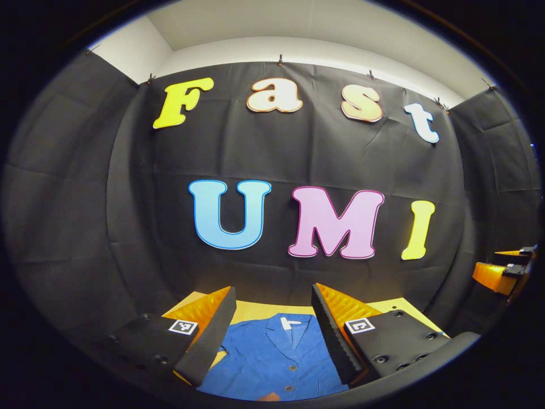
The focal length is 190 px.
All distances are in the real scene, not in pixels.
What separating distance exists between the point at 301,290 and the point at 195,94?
114.0 cm

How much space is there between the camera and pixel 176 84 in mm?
660

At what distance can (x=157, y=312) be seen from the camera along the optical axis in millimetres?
655

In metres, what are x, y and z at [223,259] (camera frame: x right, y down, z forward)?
(-0.204, 0.260, 0.703)

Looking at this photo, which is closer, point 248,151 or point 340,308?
point 340,308

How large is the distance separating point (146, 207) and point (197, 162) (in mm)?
348

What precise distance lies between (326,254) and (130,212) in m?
0.895

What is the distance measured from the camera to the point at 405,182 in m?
0.620

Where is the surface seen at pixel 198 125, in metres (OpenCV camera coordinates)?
(-0.312, -0.383, 0.657)

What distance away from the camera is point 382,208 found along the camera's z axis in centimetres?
64.4

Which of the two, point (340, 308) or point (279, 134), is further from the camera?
point (279, 134)

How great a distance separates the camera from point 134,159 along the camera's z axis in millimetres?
655

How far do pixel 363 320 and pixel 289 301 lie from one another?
75.8cm

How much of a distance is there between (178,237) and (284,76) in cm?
95.8

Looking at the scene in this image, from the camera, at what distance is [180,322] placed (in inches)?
2.94

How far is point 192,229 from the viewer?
699mm

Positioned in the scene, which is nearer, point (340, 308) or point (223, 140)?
point (340, 308)

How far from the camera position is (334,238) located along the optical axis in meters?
0.663

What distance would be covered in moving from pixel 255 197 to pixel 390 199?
550 millimetres

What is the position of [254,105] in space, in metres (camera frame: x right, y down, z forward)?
(-0.073, -0.469, 0.651)

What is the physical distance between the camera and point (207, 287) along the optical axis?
0.730 m
